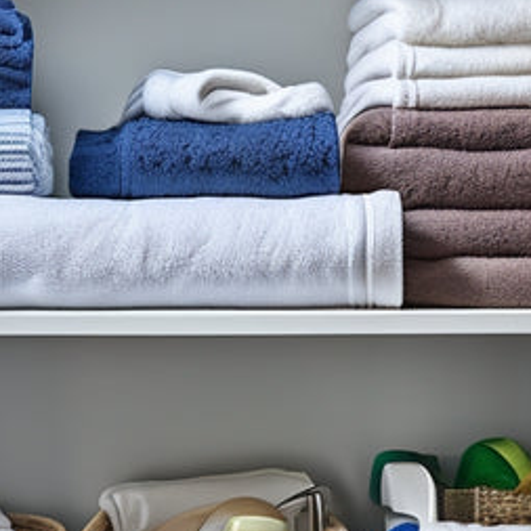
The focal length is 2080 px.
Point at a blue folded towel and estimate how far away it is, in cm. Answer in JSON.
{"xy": [208, 158], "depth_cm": 230.8}
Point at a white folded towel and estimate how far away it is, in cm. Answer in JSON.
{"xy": [97, 250], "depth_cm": 226.0}
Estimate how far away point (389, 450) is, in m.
2.55
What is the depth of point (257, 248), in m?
2.25
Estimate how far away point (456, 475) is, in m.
2.53
